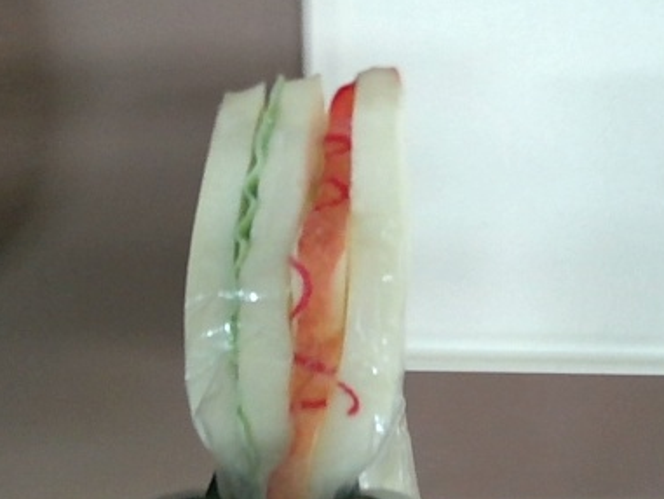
- How far from the camera would you say the sandwich seen at (x=298, y=290) is?
A: 76 millimetres B: 136 millimetres C: 42 millimetres
- B
- Estimate depth: pixel (x=333, y=389).
A: 128 millimetres B: 227 millimetres
- A
- Pixel (x=483, y=173) or pixel (x=525, y=470), which one's closer?
A: pixel (x=525, y=470) B: pixel (x=483, y=173)
- B
- What's the camera depth reading for pixel (x=23, y=140)?
A: 556 millimetres B: 369 millimetres
- B
- Please give distance of pixel (x=333, y=389) from the sandwich seen at (x=298, y=290).
A: 41 millimetres B: 5 millimetres C: 10 millimetres D: 21 millimetres
- D
- Who is nearer to the camera, pixel (x=452, y=287) or pixel (x=68, y=431)?
A: pixel (x=68, y=431) B: pixel (x=452, y=287)
- B
- distance from camera to pixel (x=372, y=145)?
A: 81 millimetres B: 157 millimetres
- B
- Find the distance between pixel (x=23, y=140) and pixel (x=372, y=145).
A: 828 millimetres B: 159 millimetres C: 478 millimetres D: 276 millimetres
- D
